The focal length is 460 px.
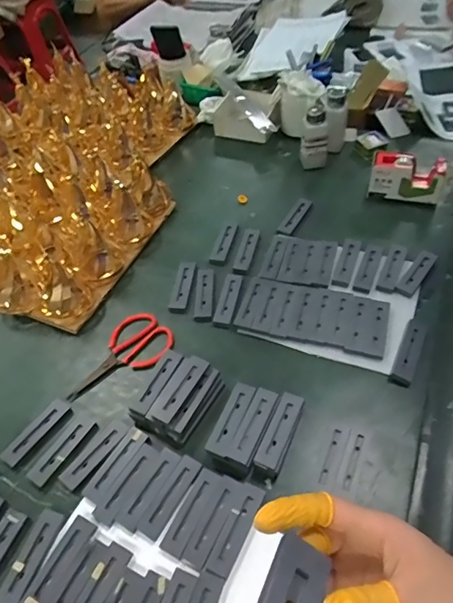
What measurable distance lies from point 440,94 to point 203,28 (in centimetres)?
82.7

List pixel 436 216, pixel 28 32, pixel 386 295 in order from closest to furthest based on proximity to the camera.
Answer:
pixel 386 295 < pixel 436 216 < pixel 28 32

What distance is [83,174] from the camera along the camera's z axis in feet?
3.260

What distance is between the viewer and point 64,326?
0.784 meters

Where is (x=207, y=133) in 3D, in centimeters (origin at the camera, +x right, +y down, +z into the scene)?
(-4.6, -40.1, 109.8)

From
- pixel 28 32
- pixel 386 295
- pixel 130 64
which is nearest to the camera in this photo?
pixel 386 295

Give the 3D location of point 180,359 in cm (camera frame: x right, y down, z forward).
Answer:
(-6.9, 8.8, 69.9)

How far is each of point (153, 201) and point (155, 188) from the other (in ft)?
0.092

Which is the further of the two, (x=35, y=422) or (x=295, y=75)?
(x=295, y=75)

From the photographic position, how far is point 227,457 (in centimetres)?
60.6

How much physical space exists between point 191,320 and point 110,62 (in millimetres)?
863

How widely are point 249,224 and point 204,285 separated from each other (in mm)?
175

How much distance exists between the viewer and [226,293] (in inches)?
31.56

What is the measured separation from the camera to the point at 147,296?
2.685 feet

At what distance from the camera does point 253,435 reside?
24.38 inches

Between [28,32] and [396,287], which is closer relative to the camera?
[396,287]

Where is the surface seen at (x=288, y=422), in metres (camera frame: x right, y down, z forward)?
(0.084, 0.165, 0.627)

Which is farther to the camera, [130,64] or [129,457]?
[130,64]

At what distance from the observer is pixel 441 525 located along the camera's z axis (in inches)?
22.17

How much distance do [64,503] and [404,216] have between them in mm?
740

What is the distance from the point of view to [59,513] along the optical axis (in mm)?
598

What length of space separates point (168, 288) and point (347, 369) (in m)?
0.336

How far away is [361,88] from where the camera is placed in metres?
1.084
